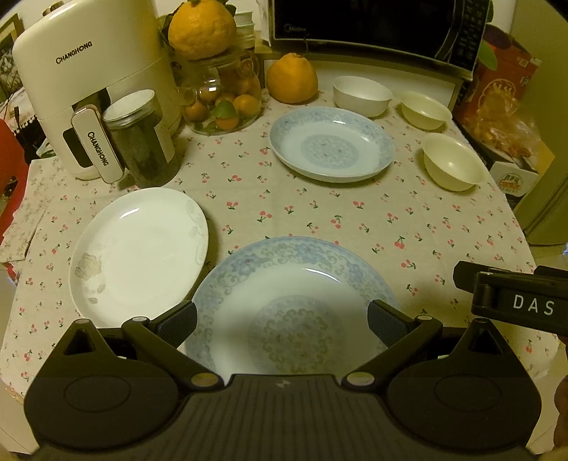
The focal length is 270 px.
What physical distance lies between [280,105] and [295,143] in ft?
0.43

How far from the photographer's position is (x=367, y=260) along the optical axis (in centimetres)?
26.3

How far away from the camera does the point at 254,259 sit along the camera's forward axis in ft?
0.78

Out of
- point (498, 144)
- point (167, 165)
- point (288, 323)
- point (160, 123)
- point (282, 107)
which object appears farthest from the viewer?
point (498, 144)

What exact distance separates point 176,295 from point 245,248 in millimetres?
80

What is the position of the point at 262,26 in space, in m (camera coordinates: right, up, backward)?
(-0.041, 0.433, -0.399)

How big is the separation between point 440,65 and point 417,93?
0.15m

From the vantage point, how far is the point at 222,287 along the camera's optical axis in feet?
0.74

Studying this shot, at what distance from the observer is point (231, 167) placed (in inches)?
13.36

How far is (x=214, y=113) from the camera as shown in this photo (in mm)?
357

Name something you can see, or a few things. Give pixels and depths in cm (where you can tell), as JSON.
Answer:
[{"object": "white bowl", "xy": [361, 95]}, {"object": "white plate", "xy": [138, 255], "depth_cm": 26.0}, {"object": "microwave", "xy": [373, 28], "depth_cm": 34.4}, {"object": "dark jar", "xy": [145, 141], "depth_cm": 26.8}, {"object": "white Changhong appliance", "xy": [88, 82], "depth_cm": 21.9}]

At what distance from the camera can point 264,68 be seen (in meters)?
0.47

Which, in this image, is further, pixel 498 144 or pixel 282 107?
pixel 498 144

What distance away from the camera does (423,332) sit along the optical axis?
8.0 cm

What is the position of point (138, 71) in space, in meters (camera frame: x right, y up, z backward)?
(-0.190, 0.225, -0.256)

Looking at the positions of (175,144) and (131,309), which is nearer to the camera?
(131,309)

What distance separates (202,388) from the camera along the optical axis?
0.06m
